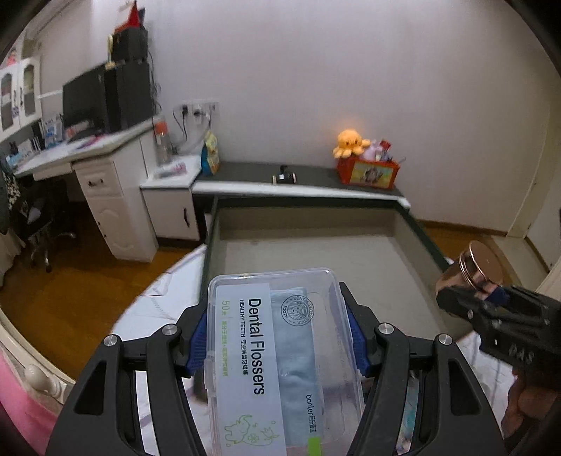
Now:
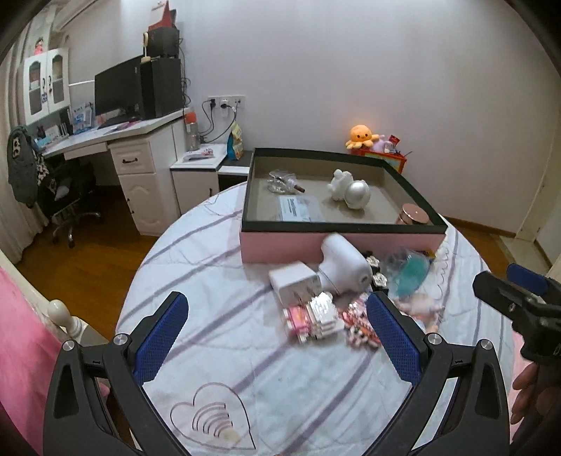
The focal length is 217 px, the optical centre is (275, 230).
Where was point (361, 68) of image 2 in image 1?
[349, 67]
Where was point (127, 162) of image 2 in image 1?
[92, 184]
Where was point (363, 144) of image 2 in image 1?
[352, 152]
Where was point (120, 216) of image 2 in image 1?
[95, 237]
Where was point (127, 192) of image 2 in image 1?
[97, 215]
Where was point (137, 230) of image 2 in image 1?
[112, 254]
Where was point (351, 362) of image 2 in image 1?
out of view
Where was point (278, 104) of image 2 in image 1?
[256, 108]
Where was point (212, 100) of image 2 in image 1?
[184, 107]
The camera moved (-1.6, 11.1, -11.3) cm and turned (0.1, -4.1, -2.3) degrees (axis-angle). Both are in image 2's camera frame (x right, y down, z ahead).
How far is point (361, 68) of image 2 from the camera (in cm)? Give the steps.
Match in image 1: (349, 67)
Lens distortion: too large to triangulate
Depth by eye ≈ 98.1 cm
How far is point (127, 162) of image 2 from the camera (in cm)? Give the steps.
Match in image 1: (92, 184)
Lens distortion: too large to triangulate
Depth by eye ≈ 93.1 cm
